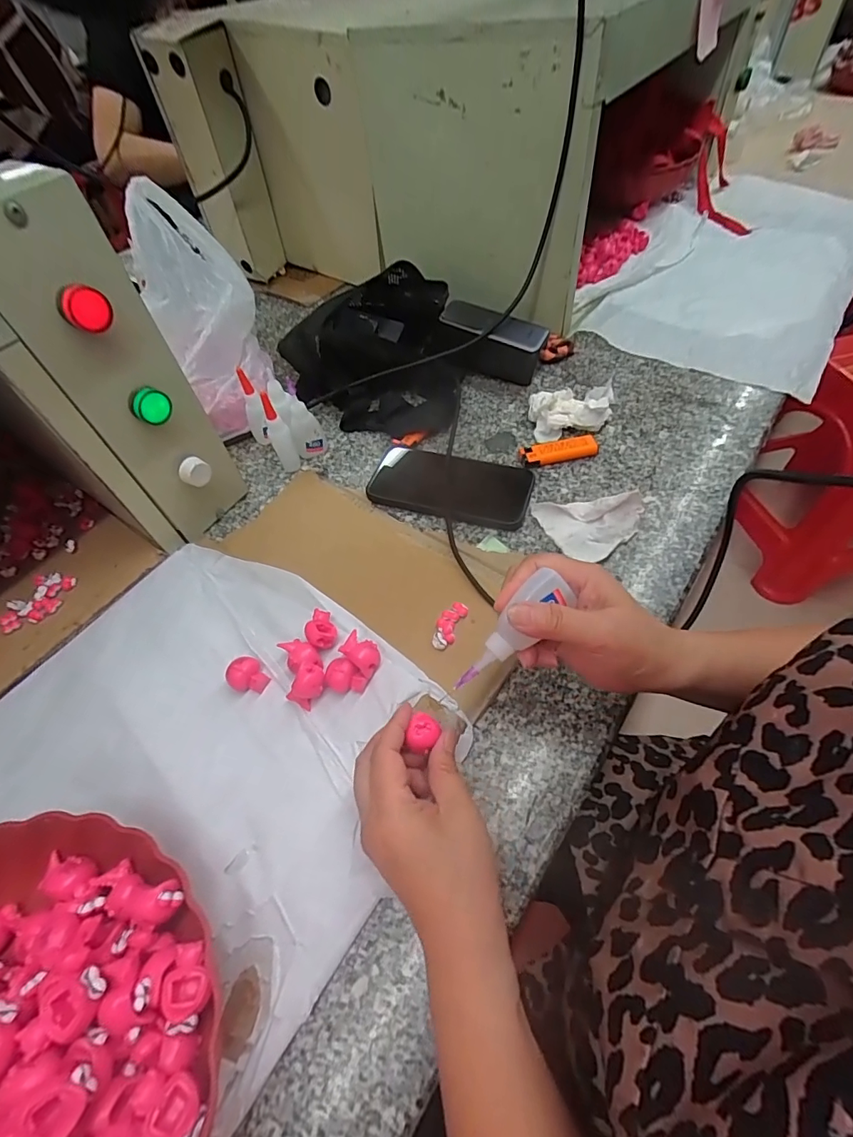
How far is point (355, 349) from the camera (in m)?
0.54
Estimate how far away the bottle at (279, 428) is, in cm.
50.1
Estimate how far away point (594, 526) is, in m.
0.42
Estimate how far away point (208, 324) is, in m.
0.53
